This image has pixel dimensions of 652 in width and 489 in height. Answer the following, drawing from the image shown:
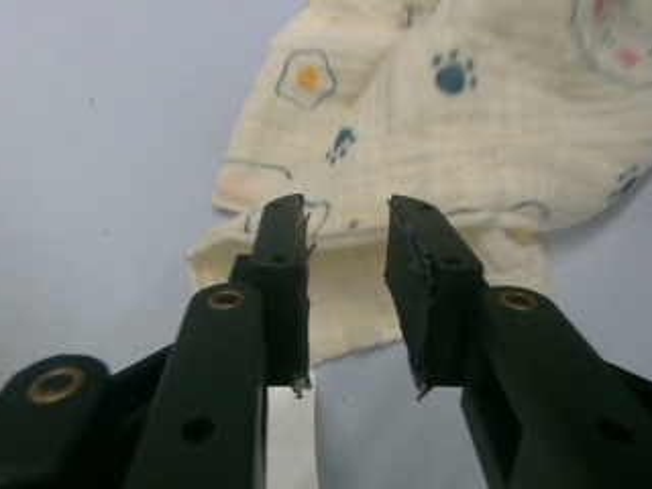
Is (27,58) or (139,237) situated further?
(27,58)

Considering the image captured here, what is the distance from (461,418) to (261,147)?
141mm

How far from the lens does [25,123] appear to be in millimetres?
224

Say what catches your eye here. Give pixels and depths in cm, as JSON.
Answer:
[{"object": "cloth", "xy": [455, 131], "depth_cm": 17.7}]

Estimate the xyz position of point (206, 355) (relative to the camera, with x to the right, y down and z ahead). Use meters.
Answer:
(-0.017, 0.016, 0.063)

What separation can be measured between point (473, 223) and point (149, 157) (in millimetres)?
151

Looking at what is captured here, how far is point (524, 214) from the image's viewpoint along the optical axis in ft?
0.56

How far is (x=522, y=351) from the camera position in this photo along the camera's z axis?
64mm

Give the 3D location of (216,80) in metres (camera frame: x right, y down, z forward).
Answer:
(-0.056, -0.085, 0.225)

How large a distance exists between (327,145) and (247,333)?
0.15 metres

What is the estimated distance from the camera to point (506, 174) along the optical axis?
17.3cm

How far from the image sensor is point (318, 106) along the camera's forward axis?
0.688 feet

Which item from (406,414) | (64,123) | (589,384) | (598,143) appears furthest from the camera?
(64,123)

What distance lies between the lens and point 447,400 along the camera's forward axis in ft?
0.53

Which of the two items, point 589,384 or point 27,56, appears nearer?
point 589,384

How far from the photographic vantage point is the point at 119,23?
24.6 cm

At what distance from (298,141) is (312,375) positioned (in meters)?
0.11

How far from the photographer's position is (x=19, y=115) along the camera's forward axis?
0.742ft
